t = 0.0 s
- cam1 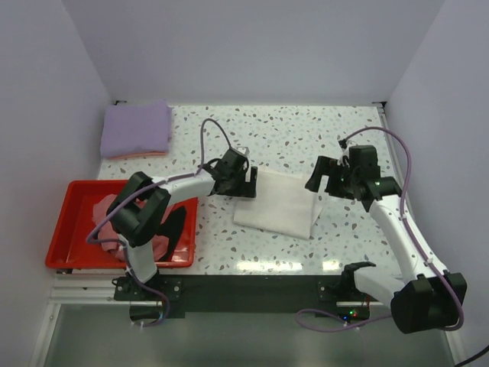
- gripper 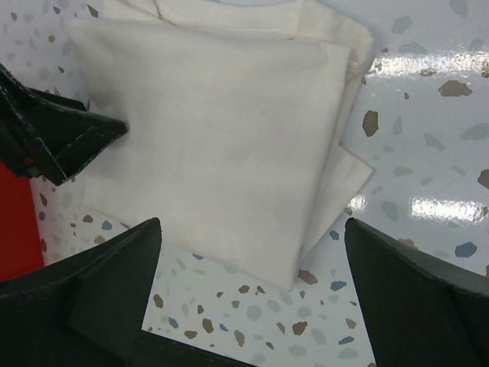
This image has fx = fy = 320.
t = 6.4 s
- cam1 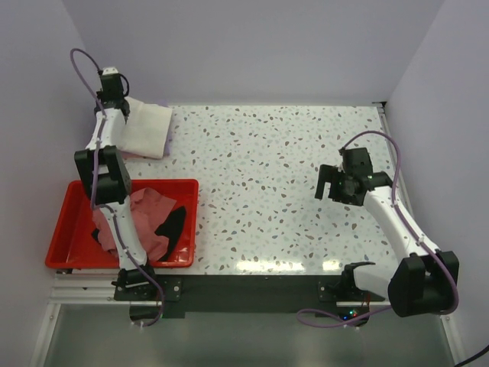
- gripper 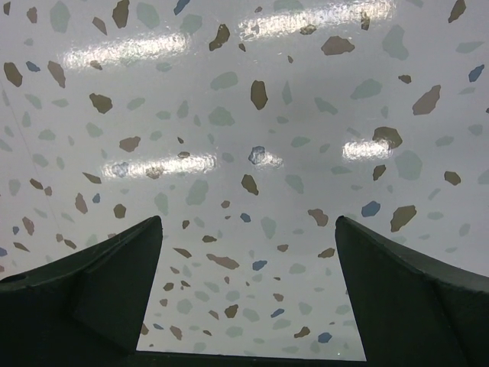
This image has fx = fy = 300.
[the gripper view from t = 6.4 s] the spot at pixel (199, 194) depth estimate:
258 mm.
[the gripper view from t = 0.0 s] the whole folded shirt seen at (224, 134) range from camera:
276 mm.
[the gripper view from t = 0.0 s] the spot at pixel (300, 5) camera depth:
256 mm.
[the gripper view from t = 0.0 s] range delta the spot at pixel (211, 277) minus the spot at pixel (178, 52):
81 mm.
